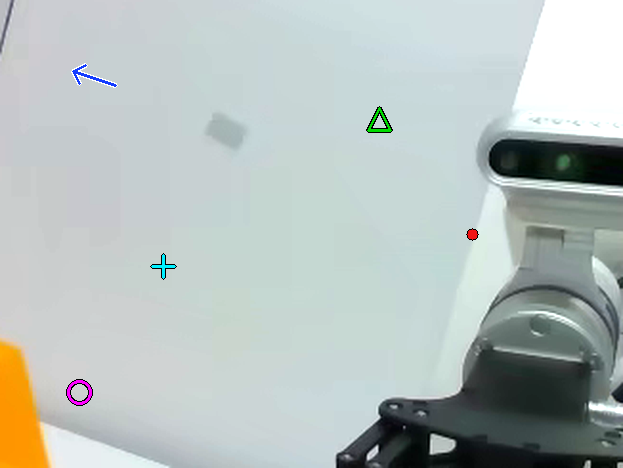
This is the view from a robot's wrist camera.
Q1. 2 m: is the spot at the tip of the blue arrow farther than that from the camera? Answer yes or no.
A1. No

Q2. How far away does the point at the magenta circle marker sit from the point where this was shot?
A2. The camera is 0.936 m from the point at the magenta circle marker.

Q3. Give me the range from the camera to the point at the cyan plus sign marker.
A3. It's roughly 0.924 m from the lens.

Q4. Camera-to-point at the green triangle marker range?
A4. Around 0.898 m.

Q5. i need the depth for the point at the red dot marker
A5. Roughly 0.893 m.

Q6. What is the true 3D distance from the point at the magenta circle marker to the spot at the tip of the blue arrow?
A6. Roughly 0.262 m.

